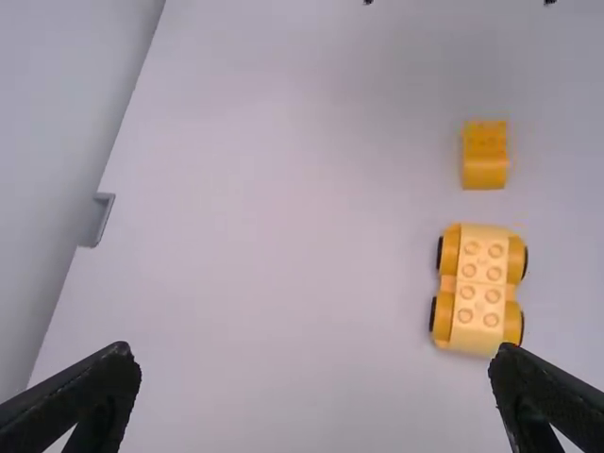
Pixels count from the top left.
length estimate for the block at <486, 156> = 2 inches
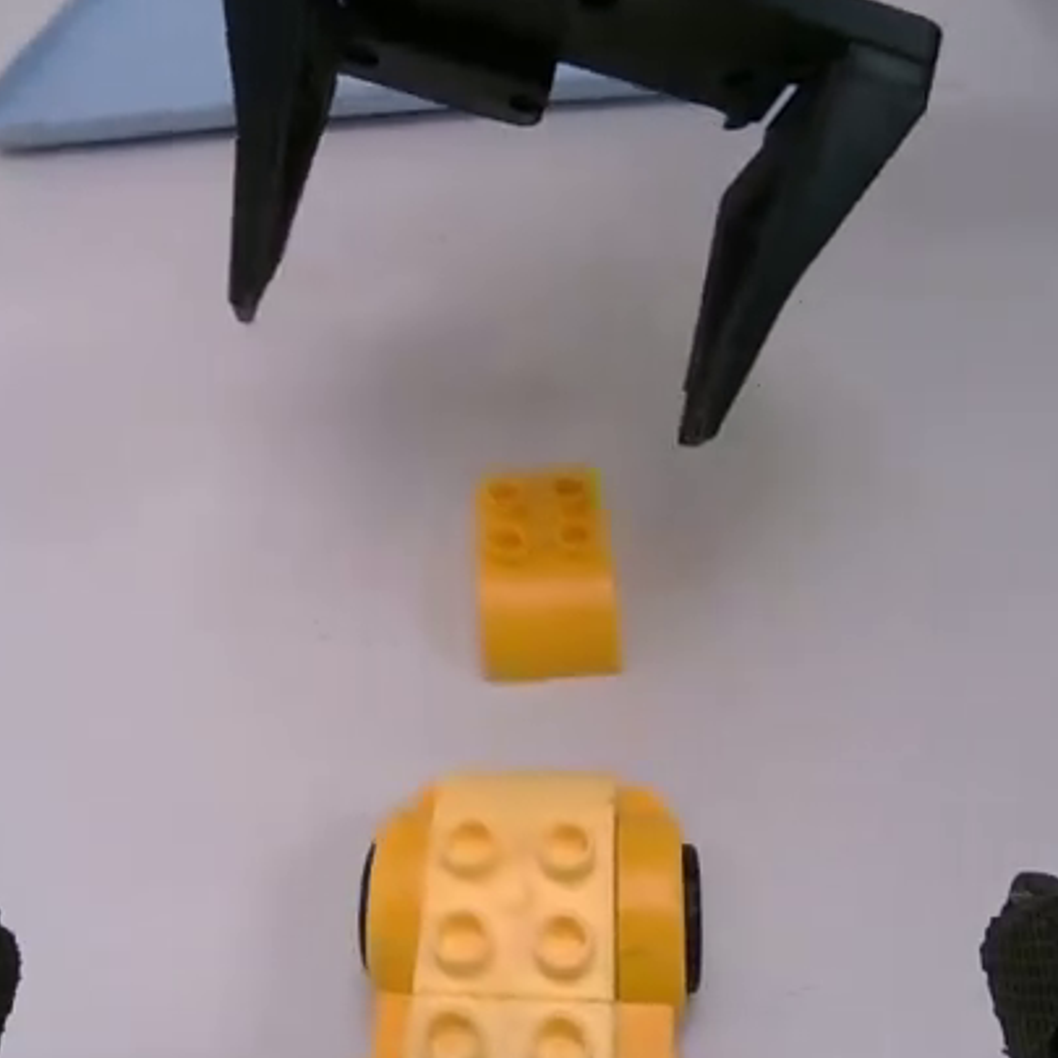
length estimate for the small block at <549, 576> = 2 inches
